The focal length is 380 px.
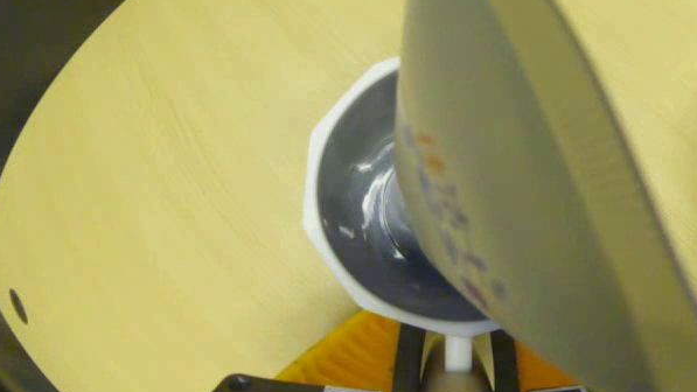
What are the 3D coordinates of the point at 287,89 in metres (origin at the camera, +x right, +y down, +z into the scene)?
(-0.047, -0.084, 0.258)

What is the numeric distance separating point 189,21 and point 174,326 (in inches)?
11.70

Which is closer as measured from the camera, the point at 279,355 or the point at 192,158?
the point at 279,355

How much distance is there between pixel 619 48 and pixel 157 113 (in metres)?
0.378

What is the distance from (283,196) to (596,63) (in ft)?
0.780

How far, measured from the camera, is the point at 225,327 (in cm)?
23.6

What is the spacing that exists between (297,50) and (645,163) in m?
0.264

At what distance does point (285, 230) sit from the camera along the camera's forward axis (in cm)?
23.9

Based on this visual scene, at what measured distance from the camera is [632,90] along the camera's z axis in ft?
0.619

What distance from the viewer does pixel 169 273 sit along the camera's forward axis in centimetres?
25.7

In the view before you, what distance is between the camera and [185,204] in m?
0.264

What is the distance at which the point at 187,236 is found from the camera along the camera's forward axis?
0.846ft

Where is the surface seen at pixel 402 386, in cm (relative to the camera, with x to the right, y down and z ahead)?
(0.9, 5.5, 8.3)

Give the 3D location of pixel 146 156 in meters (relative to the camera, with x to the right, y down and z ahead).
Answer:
(-0.176, -0.028, 0.287)

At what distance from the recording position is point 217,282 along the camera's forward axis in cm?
24.4

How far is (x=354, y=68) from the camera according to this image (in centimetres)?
24.6

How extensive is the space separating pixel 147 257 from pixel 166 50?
0.679 feet

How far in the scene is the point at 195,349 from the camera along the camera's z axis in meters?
0.241

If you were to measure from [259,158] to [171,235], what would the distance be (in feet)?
0.328

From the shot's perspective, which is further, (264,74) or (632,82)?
(264,74)

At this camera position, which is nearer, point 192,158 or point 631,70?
point 631,70
